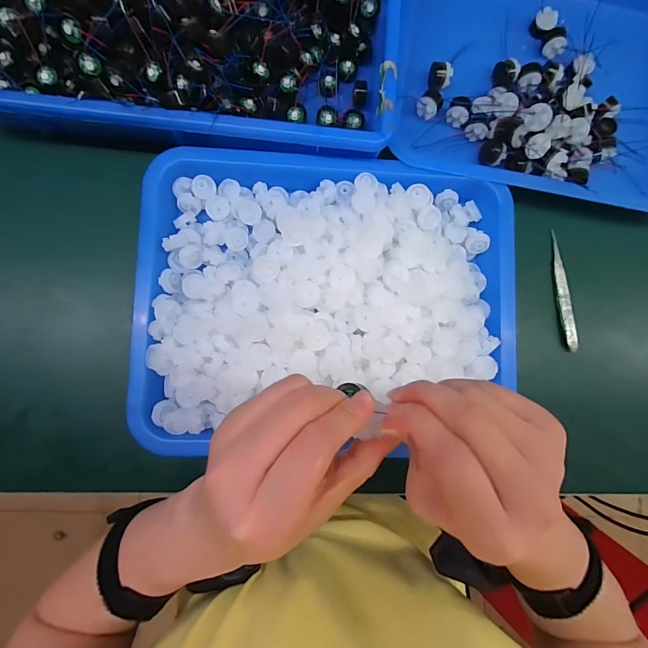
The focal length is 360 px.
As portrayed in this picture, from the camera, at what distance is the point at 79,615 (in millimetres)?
234

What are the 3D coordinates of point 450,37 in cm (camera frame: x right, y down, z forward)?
(12.7, -28.9, 36.4)

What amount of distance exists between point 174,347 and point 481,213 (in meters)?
0.299

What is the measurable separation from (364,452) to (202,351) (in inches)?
6.31

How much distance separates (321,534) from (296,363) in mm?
146

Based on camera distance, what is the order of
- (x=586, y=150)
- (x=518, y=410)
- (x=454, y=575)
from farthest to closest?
(x=586, y=150)
(x=454, y=575)
(x=518, y=410)

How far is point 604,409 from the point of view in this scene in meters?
0.376

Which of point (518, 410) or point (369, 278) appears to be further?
point (369, 278)

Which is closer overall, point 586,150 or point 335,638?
point 335,638

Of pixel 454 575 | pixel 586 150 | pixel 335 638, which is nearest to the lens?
pixel 335 638

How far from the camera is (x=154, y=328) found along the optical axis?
295mm

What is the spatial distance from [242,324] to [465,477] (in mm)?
197

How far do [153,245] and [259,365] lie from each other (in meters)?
0.137

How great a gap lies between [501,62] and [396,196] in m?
0.184

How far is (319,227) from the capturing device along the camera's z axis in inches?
11.69

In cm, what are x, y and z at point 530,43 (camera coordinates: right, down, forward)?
(21.1, -28.7, 37.0)

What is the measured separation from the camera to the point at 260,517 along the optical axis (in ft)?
0.458

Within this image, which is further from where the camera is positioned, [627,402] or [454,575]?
[627,402]

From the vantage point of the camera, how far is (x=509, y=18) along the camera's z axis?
359mm

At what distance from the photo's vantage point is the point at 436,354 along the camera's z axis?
0.296m

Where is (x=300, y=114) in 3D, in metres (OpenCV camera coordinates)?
(-0.022, -0.198, 0.342)

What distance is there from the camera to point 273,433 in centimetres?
15.6

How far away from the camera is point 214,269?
30.8cm
